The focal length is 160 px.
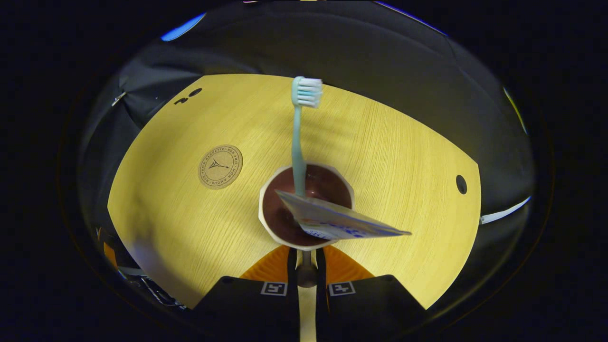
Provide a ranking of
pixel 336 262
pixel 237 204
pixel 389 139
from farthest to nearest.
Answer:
pixel 389 139, pixel 237 204, pixel 336 262

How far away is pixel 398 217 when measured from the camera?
0.20m

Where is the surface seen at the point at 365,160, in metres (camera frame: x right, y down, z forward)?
(0.107, -0.030, 0.251)

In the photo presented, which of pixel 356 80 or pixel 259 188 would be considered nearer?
pixel 259 188

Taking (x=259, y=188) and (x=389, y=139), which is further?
(x=389, y=139)

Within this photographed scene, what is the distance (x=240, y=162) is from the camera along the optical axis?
0.806 feet

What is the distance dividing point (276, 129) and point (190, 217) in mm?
245

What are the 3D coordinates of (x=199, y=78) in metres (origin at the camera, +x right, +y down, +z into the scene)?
(-0.497, -0.520, 0.443)

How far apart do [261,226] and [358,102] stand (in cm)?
36.8

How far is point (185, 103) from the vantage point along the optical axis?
351 millimetres

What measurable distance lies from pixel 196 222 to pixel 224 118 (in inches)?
10.38

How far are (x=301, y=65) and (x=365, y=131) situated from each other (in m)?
0.25

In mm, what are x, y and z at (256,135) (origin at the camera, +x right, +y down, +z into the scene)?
(-92, -86, 273)

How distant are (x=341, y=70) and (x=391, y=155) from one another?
0.24m

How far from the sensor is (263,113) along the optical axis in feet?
0.99

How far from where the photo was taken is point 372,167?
245 mm

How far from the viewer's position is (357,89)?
1.008 feet

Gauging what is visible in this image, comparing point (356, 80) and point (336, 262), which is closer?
point (336, 262)

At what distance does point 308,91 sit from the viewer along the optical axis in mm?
83

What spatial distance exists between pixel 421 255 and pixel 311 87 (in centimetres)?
31.0

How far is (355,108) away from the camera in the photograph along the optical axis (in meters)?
0.31

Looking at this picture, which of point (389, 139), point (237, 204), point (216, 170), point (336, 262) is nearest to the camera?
point (336, 262)

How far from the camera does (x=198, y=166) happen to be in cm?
24.2
